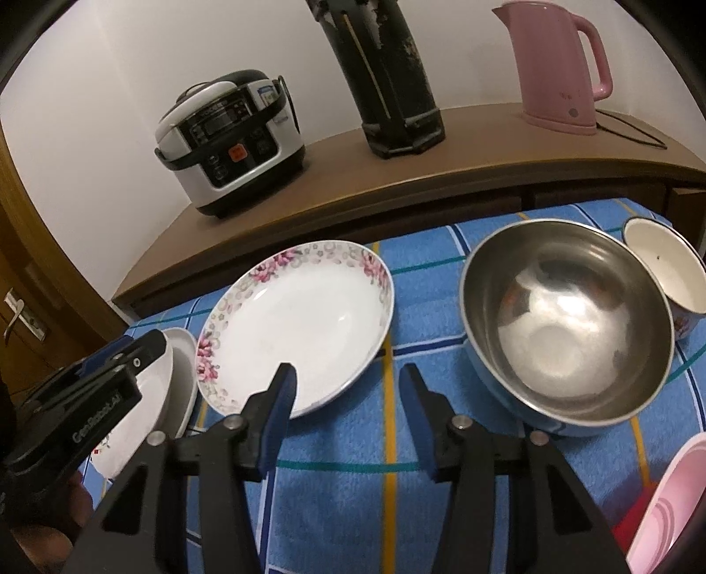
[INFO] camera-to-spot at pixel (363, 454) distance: 14 centimeters
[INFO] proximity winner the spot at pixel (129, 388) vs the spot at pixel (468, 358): The spot at pixel (129, 388)
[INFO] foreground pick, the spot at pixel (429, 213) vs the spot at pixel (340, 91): The spot at pixel (429, 213)
